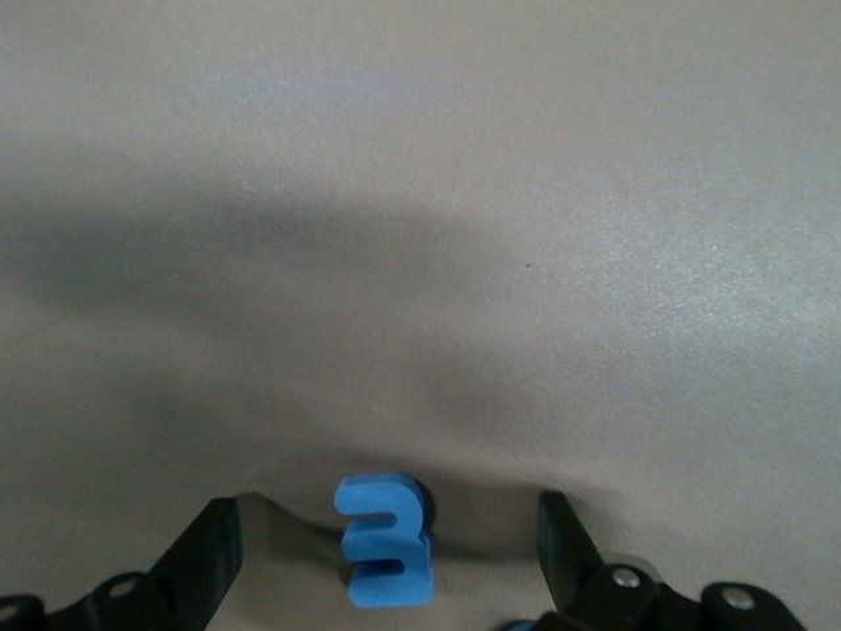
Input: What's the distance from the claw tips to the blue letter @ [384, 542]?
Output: 0.9 in
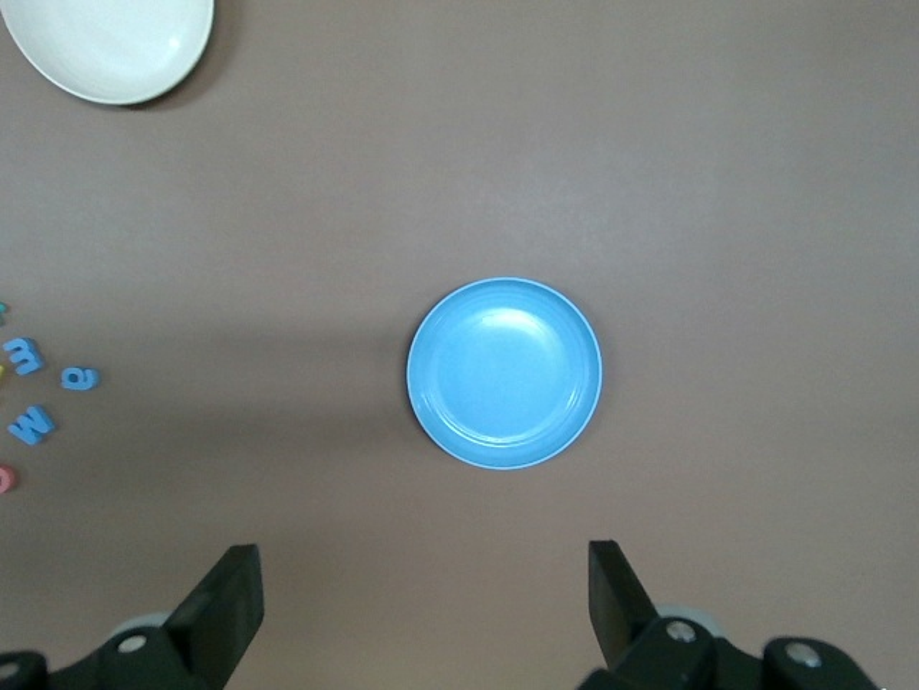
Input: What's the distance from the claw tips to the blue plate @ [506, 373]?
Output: 16.5 in
